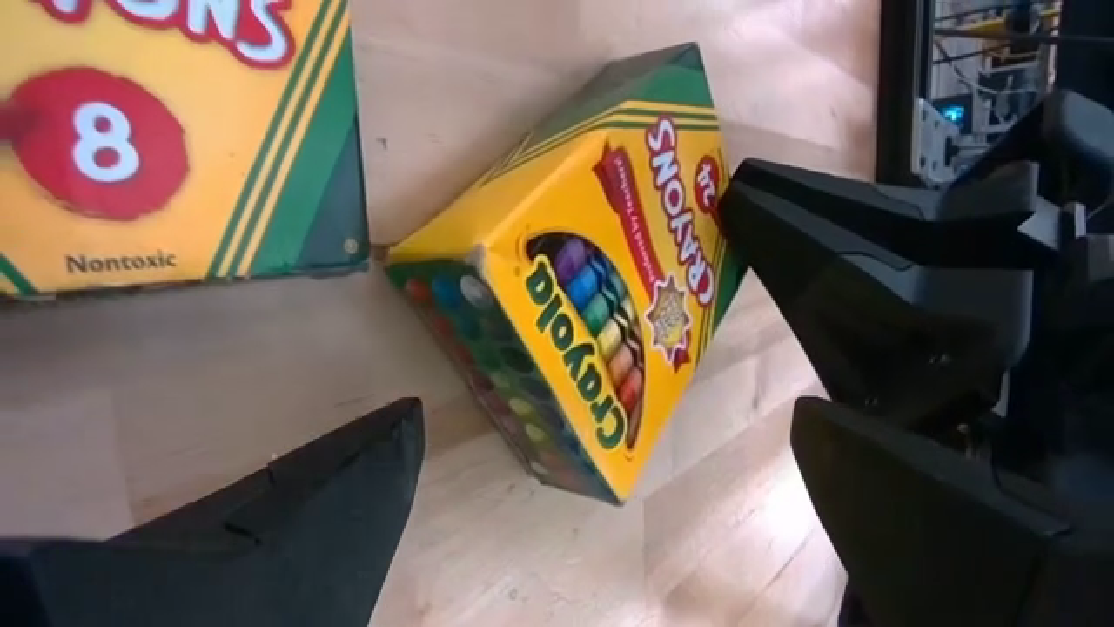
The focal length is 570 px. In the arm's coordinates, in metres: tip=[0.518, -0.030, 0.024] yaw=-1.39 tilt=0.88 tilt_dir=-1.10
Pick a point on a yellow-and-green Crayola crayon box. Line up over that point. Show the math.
Yellow-and-green Crayola crayon box: at (570, 276)
Spot straight below the gripper: (560, 404)
Offset right in the image ≈ 0.003 m
Offset up in the image ≈ 0.027 m
Image right, in the arm's axes = (cos(yaw), sin(yaw)) = (cos(-1.39), sin(-1.39)) = (0.180, -0.984)
Image up, in the arm's axes = (-sin(yaw), cos(yaw)) = (0.984, 0.180)
Move = offset right × image right + offset up × image up = 0.003 × (0.180, -0.984) + 0.027 × (0.984, 0.180) = (0.027, 0.002) m
Target = tip + move = (0.518, -0.030) + (0.027, 0.002) = (0.545, -0.028) m
Distance to move = √(0.027² + 0.002²) = 0.027 m
Lined up already (within 0.02 m)? 0.027 ≥ 0.02, so no
